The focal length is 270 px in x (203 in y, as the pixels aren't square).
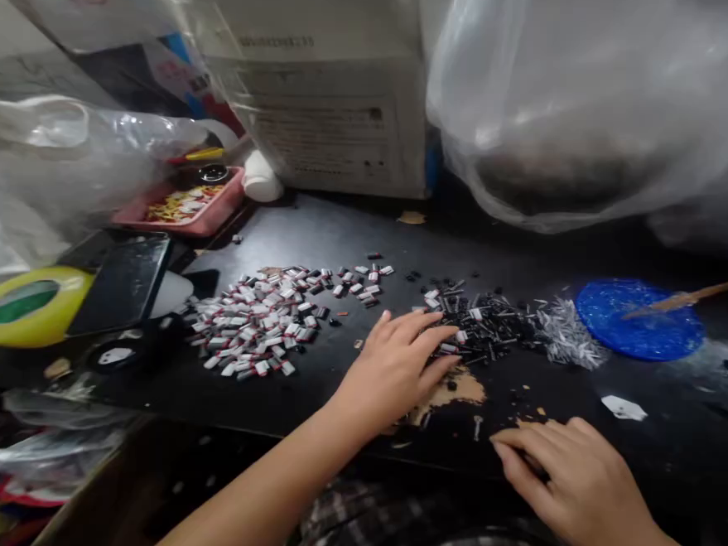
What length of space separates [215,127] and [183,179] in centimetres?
15.0

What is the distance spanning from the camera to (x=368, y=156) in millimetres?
392

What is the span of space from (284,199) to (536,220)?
0.448 meters

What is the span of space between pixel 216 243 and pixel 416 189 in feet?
1.159

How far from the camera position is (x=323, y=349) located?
1.102 feet

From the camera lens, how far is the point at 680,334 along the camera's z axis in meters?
0.237

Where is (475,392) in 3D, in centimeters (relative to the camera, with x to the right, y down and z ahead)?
(11.7, 16.7, 26.5)

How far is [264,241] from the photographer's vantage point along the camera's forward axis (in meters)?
0.474

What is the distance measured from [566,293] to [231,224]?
55.3cm

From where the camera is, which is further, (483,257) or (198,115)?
(198,115)

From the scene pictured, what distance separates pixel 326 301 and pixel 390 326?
127mm

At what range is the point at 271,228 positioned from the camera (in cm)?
49.3

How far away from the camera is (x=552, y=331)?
0.273 m

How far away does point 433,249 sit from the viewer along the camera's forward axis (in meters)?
0.396

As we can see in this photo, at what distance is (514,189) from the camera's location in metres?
0.382

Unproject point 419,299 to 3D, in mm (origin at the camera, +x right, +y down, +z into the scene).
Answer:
(75, 47, 345)

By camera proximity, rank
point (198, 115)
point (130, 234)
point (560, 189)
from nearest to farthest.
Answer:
point (560, 189) → point (130, 234) → point (198, 115)

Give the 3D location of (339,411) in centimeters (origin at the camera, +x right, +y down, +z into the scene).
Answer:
(-1.7, 15.1, 23.0)

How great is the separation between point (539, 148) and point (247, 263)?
1.551 feet

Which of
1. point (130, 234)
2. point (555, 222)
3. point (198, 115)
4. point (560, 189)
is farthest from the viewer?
point (198, 115)

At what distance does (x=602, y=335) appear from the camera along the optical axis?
25.8 centimetres

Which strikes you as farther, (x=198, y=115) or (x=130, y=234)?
(x=198, y=115)

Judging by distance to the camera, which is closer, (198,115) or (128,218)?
(128,218)
